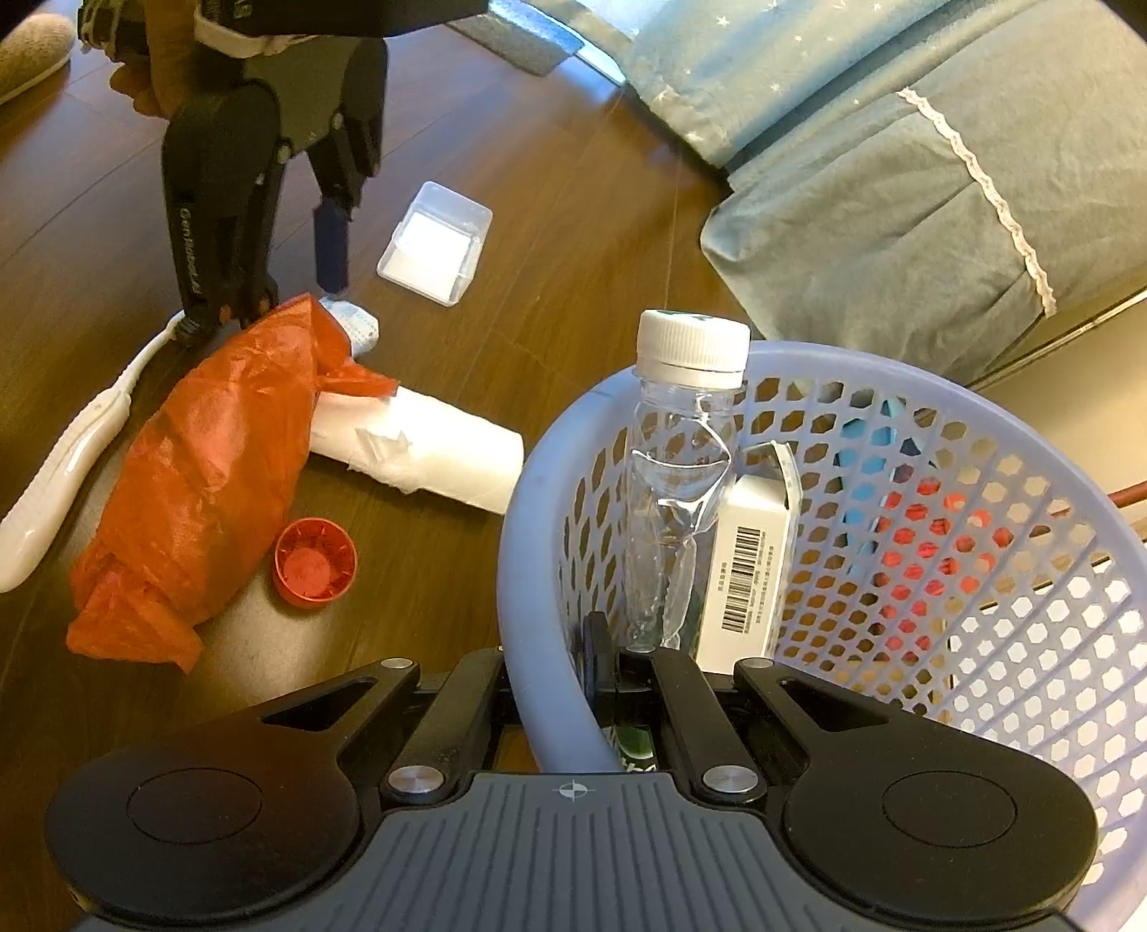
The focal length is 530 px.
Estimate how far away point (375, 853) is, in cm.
4.1
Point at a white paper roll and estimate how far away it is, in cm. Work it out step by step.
Position in the image: (412, 441)
Edge pixels: (399, 488), (433, 398)
Span in pixels = √((433 − 399)² + (488 − 398)²) = 96 px
Actual span ≈ 4.5 cm
Depth = focal length × actual span / span in pixels = 530 × 4.5 / 96 = 24.8 cm
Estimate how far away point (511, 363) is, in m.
0.32
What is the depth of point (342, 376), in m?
0.20
